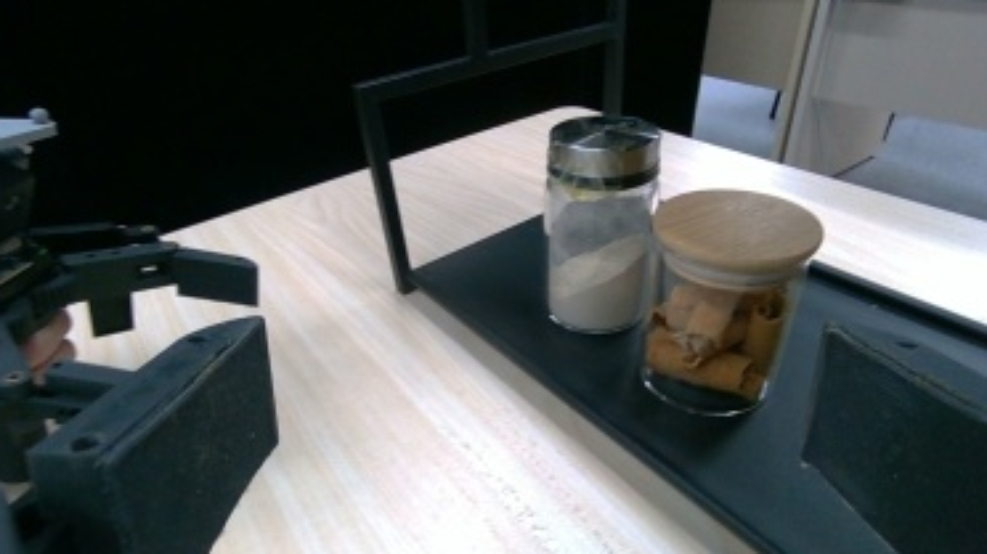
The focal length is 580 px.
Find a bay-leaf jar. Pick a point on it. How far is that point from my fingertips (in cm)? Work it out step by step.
Where the fingertips would meet: pixel (527, 333), depth ~ 11.2 cm
Bay-leaf jar: pixel (738, 239), depth ~ 26.5 cm
Forward = object depth - fingertip depth = 26.5 - 11.2 = 15.3 cm
Right of the fingertips ~ 10.9 cm
Down from the fingertips ~ -3.4 cm
Distance = sqrt(forward**2 + right**2 + down**2) = sqrt(15.3**2 + 10.9**2 + (-3.4)**2) = 19.1 cm
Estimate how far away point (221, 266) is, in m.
0.323
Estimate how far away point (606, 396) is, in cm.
33.5
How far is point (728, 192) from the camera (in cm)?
30.4
